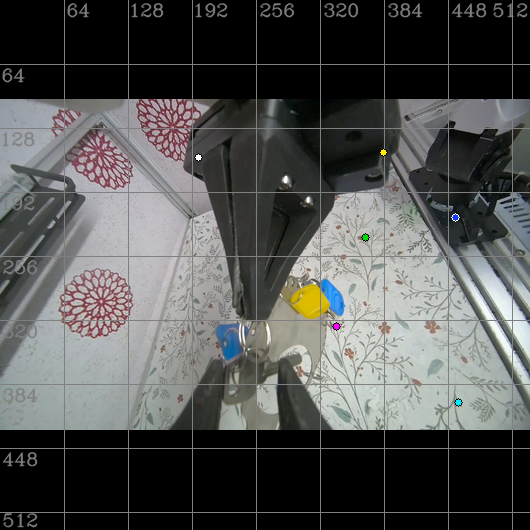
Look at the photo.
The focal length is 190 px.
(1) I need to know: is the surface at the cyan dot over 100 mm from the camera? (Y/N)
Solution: Y
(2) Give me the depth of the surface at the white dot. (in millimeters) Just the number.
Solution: 101
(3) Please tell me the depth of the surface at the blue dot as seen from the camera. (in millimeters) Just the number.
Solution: 346
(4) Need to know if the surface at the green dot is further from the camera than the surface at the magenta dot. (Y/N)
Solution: Y
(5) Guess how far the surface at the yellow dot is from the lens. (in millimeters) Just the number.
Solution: 82
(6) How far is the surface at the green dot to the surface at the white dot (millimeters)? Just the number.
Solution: 429
